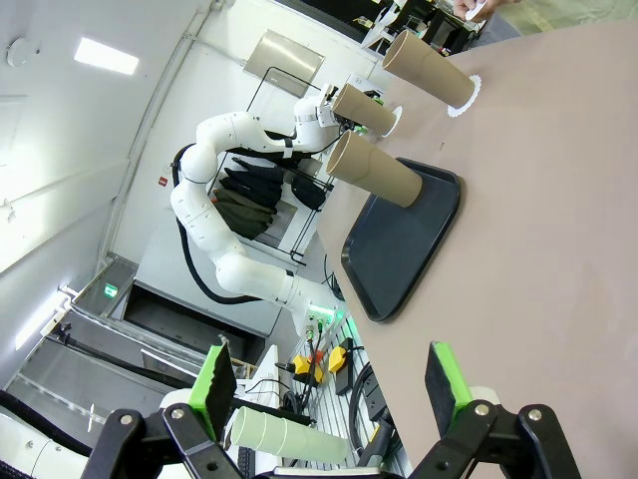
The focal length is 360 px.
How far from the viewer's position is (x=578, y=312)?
0.250 metres

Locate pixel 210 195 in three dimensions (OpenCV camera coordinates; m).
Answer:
(-1.302, -0.672, 4.150)

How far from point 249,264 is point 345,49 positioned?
12.509ft

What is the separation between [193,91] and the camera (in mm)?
3813

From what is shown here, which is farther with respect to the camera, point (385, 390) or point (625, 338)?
point (385, 390)

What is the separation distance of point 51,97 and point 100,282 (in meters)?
2.693

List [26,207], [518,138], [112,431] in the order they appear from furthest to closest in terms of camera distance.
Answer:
[26,207] > [518,138] > [112,431]

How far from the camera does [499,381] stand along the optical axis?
0.989 feet

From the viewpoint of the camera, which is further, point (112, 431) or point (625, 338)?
point (625, 338)

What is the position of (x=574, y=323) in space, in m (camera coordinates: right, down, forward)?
(0.218, 0.062, 0.250)

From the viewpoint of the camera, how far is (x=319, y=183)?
14.195 feet

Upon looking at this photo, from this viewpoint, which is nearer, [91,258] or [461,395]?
[461,395]

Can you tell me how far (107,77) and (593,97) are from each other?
3.366 m

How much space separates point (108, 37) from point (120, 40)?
0.664 ft

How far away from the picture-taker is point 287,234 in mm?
4635

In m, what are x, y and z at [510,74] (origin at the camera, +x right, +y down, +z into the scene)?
(0.304, -0.281, 0.469)

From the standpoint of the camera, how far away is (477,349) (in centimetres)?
34.9

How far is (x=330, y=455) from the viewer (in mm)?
717

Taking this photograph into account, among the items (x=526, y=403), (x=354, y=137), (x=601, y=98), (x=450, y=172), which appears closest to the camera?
(x=526, y=403)

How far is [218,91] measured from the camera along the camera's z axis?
12.659 feet

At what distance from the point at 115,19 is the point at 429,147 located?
2.881m

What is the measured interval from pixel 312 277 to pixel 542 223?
3.650m

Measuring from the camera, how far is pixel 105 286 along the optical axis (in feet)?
13.053
